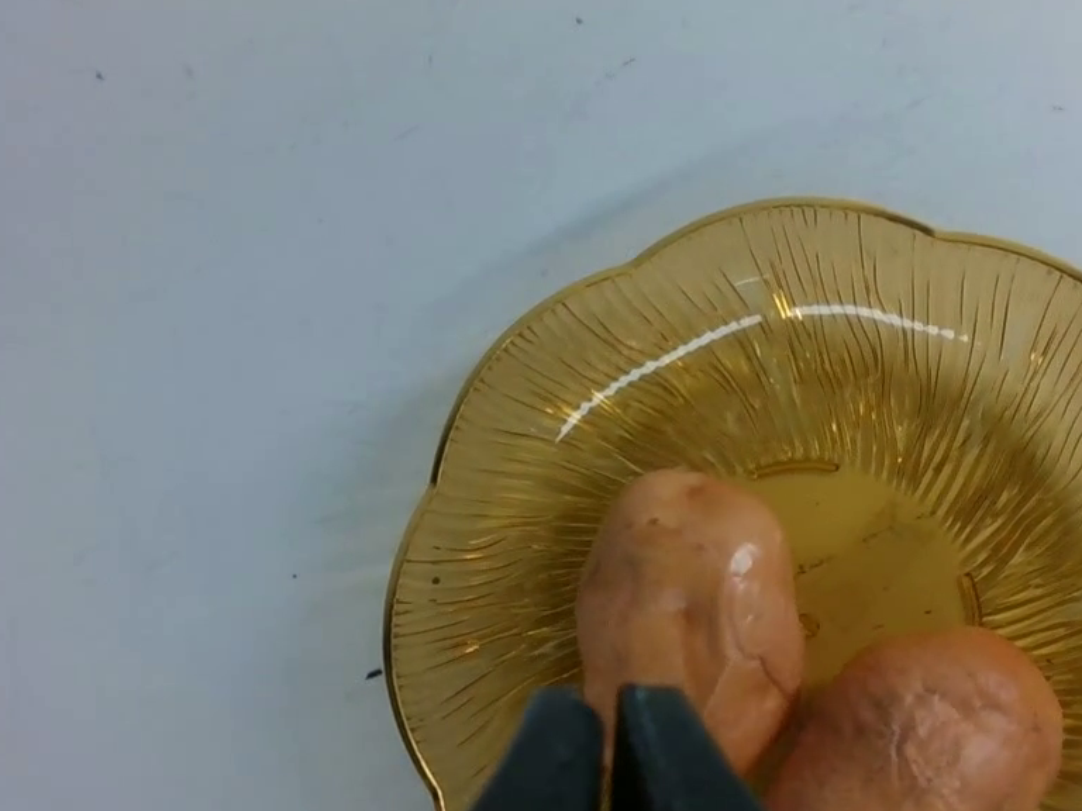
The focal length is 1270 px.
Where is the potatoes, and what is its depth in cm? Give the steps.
Location: (688, 613)
Endpoints: (580, 578), (803, 649)
Span in pixels = sqrt((803 - 580)**2 + (649 - 578)**2) = 234 px
Real span ~ 6.5 cm
Depth = focal length * real span / span in pixels = 1270 * 6.5 / 234 = 35.3 cm
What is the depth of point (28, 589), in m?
0.449
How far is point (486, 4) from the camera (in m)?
0.456
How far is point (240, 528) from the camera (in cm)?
43.9
